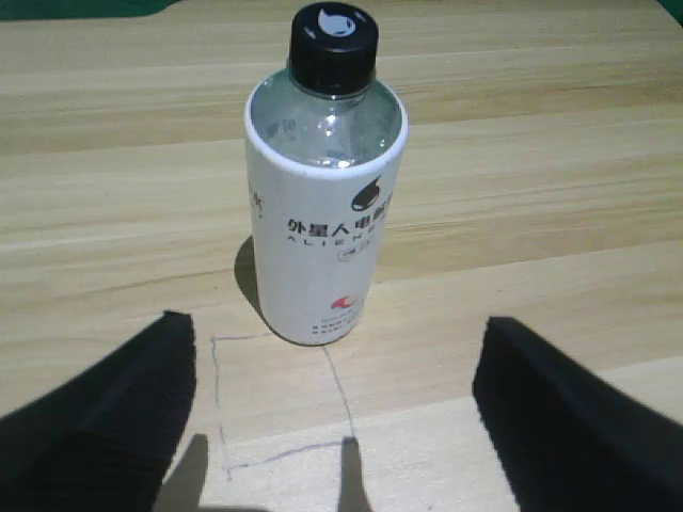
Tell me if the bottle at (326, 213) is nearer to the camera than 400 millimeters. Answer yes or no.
yes
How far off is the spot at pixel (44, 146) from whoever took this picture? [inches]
~15.3 inches
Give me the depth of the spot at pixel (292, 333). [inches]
~11.8 inches
